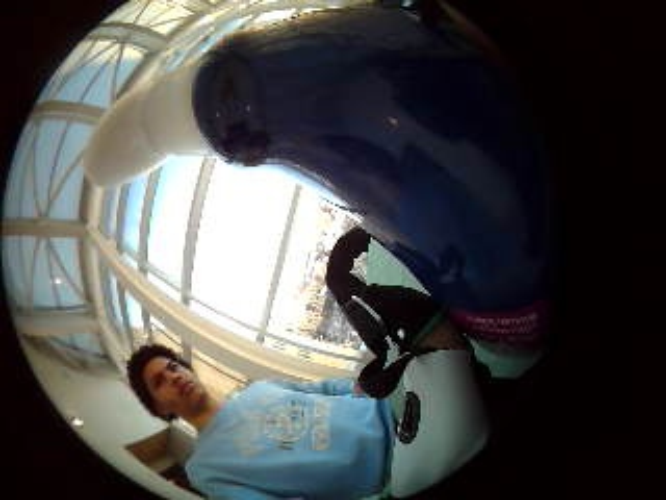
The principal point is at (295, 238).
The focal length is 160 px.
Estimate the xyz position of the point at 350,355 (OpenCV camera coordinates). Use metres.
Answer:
(0.651, 1.372, 1.576)

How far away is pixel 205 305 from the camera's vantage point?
1884 mm

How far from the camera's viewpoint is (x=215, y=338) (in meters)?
1.334

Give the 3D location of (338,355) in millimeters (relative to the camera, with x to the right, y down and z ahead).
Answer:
(494, 1344, 1568)

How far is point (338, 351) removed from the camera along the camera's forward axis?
163.5 cm

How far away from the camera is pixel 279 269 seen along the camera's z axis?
5.429ft

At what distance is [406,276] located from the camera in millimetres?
278

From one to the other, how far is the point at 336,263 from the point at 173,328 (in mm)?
1890

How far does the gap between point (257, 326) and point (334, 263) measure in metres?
1.388

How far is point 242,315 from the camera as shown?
72.11 inches

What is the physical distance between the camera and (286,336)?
1719 mm

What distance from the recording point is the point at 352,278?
834mm

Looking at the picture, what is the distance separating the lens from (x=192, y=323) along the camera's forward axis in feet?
4.600

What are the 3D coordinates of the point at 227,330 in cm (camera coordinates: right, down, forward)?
(-71.6, 97.2, 149.0)
